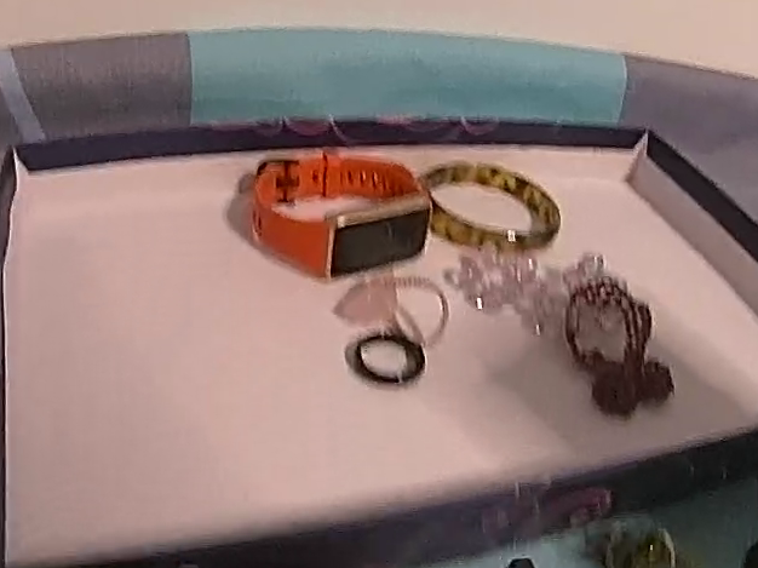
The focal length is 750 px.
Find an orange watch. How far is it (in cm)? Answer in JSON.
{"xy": [391, 230], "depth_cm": 25.7}
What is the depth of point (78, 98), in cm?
30.6
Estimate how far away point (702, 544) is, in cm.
19.9
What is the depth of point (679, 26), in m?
0.403
